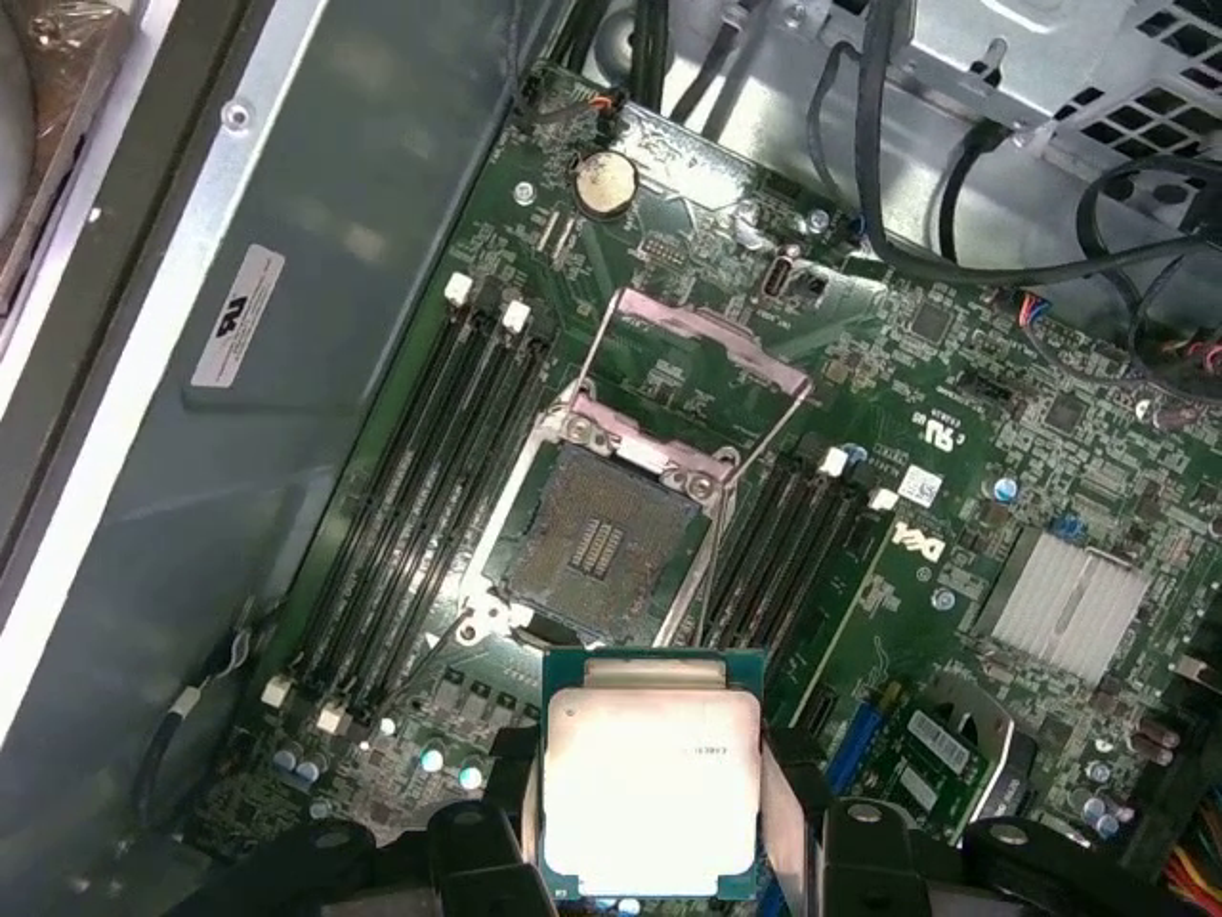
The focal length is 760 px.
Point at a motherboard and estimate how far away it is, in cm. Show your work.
Position in the image: (673, 419)
Endpoints: (356, 448), (1133, 798)
Span in pixels = √((1133 - 356)² + (798 - 448)²) = 852 px
Physical span ≈ 31.5 cm
Depth = focal length × physical span / span in pixels = 760 × 31.5 / 852 = 28.1 cm
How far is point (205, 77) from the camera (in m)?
0.111
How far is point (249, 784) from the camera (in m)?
0.274
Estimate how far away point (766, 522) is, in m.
0.267
